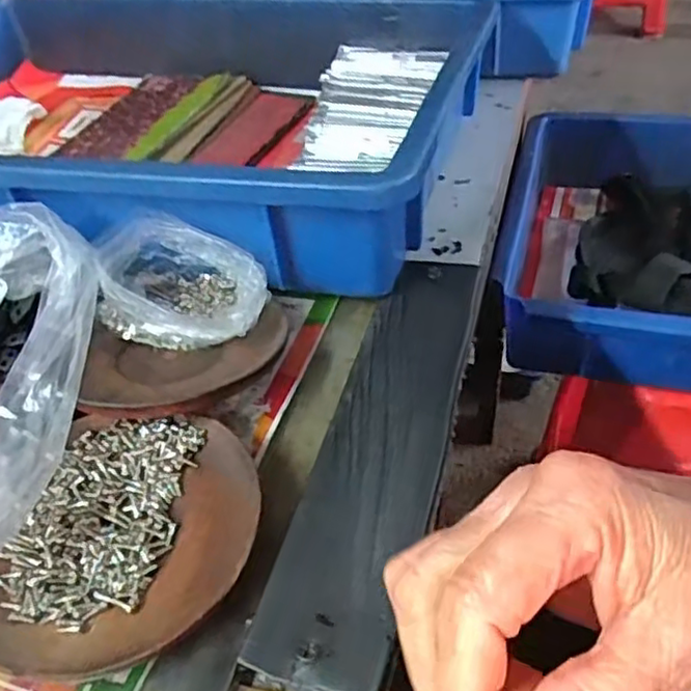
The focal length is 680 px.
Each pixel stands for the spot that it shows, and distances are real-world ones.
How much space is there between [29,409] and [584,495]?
0.746 feet

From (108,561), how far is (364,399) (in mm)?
123

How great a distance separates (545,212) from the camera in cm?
66.1

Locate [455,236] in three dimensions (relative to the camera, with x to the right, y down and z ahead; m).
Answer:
(0.067, -0.066, 0.411)

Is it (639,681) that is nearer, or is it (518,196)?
(639,681)

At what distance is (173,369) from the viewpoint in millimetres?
327

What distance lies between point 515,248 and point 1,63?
474 millimetres

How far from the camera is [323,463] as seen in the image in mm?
284

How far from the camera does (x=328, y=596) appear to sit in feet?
0.788

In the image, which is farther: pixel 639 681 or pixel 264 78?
pixel 264 78

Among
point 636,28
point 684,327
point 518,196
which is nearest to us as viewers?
point 684,327

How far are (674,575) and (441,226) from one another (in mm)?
284

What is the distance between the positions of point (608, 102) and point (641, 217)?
6.352ft

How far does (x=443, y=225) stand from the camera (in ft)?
1.383

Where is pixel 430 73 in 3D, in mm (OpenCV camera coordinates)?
(62, -200, 500)

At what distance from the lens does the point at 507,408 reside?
3.540 feet

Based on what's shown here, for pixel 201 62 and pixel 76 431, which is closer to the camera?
pixel 76 431

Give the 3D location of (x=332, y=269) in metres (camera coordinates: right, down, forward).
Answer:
(-0.007, -0.038, 0.342)

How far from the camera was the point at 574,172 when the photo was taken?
644 mm

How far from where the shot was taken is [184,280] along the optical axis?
373 mm

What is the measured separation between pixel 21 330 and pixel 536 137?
46.9 cm

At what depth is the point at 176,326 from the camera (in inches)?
12.77

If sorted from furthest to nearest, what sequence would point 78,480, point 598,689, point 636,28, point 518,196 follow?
point 636,28 → point 518,196 → point 78,480 → point 598,689
